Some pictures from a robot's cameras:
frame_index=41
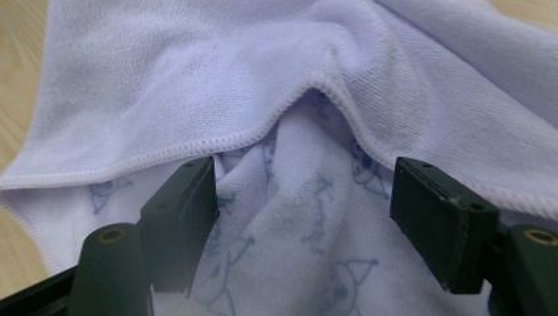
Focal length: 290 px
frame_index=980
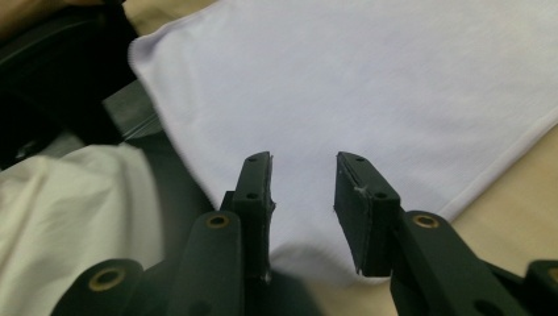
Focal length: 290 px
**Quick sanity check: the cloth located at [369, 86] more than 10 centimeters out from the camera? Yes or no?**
Yes.

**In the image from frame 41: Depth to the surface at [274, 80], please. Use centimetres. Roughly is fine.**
About 13 centimeters.

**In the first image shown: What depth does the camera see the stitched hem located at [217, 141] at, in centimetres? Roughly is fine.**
About 13 centimeters.

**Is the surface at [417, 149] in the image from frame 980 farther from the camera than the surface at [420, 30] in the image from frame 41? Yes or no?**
Yes.

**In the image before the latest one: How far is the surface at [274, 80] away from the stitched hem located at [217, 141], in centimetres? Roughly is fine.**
About 4 centimeters.

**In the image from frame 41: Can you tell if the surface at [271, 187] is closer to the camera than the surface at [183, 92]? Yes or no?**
Yes.

